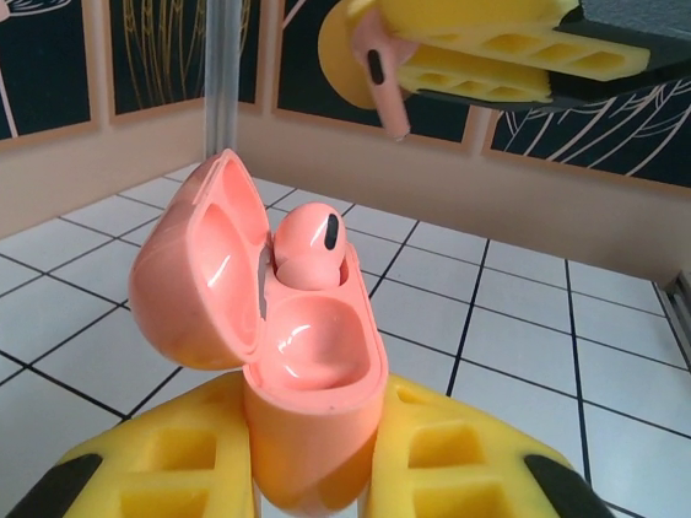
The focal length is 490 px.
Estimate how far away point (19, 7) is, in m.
0.500
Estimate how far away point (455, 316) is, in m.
0.496
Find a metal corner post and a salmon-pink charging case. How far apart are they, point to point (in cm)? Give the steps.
Metal corner post: pixel (227, 28), depth ≈ 79.5 cm
Salmon-pink charging case: pixel (311, 384), depth ≈ 7.3 cm
Gap in the image plane ≈ 36.6 cm
Depth gap = 79.5 − 7.3 = 72.2 cm
Straight-line distance = √(gap in the image plane² + depth gap²) = √(36.6² + 72.2²) = 80.9 cm
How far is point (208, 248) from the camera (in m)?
0.072
